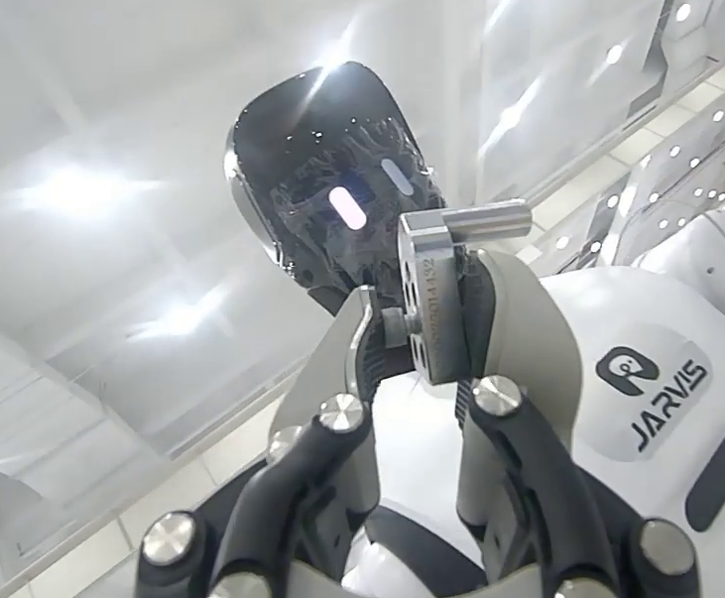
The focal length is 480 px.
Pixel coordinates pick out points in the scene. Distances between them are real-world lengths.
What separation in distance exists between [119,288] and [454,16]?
124.80 inches

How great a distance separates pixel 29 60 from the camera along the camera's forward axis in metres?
2.467

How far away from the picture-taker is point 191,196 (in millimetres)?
3341

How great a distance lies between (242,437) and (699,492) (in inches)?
181.24

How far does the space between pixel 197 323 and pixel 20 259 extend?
133.9cm

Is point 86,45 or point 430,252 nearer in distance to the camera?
point 430,252

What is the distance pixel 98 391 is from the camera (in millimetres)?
3930

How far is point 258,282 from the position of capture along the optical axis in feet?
13.326

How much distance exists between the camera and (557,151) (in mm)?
5133

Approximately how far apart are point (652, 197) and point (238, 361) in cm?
538.4

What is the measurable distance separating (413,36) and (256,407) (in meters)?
3.509

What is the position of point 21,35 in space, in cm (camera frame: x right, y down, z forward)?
(-171.0, -132.3, 238.1)

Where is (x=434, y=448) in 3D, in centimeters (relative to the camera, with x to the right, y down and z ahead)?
(5.1, 9.8, 30.9)

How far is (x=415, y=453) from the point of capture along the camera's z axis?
1.034 ft

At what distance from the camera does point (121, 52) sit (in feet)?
8.639

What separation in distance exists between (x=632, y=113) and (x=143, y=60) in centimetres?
529.4

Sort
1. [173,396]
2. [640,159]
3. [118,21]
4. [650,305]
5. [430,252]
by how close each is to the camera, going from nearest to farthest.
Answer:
[430,252] → [650,305] → [118,21] → [173,396] → [640,159]

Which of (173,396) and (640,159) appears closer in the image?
(173,396)

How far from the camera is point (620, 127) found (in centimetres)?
540.9

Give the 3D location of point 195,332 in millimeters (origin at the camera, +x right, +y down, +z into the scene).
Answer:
(-1349, 284, 4068)

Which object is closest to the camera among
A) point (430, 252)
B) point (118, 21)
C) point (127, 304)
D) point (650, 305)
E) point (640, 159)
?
point (430, 252)

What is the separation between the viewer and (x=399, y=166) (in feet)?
1.232

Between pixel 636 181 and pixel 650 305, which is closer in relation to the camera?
pixel 650 305
